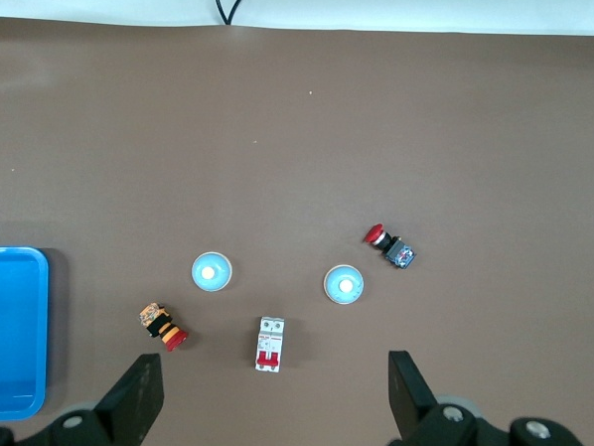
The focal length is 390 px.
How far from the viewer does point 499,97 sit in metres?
0.66

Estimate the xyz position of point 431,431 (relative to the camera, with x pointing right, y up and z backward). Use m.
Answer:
(0.034, -0.053, -0.097)

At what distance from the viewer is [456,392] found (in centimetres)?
62.8

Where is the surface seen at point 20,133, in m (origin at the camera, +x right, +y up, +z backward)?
(-0.465, 0.150, -0.641)

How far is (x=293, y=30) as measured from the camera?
0.66m

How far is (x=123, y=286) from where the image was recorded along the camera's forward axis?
2.064 feet

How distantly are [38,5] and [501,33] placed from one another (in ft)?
2.64

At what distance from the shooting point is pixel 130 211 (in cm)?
63.7

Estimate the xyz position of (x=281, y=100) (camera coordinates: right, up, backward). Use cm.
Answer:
(-2.6, 20.9, -65.4)

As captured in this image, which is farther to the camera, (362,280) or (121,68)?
(121,68)

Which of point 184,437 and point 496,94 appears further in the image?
point 496,94

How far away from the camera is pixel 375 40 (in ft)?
2.17

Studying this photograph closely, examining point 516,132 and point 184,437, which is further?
point 516,132

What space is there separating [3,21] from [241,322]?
653 millimetres

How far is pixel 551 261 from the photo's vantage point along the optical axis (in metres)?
0.64

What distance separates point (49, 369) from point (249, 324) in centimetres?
32.9

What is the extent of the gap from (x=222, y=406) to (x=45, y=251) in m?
0.38

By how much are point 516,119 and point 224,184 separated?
0.51 meters

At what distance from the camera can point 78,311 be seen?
0.62 meters

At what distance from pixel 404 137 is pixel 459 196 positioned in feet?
0.45

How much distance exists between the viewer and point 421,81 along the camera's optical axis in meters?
0.66
